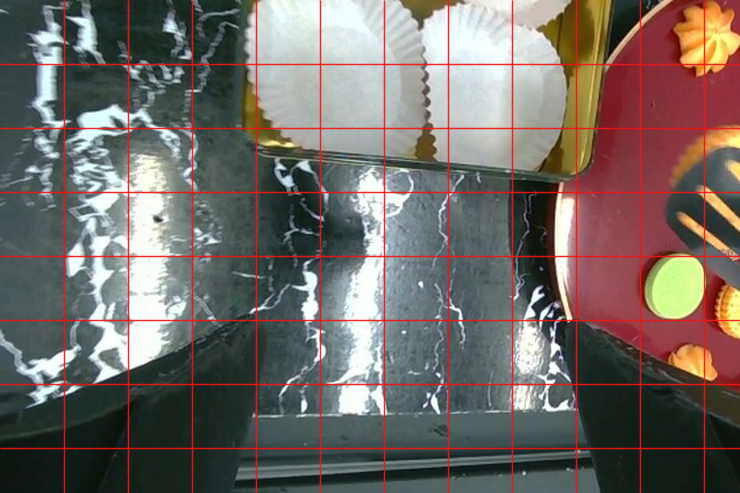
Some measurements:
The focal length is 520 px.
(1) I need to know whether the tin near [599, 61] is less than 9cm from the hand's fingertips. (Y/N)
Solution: N
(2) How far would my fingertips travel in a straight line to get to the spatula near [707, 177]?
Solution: Around 11.6cm
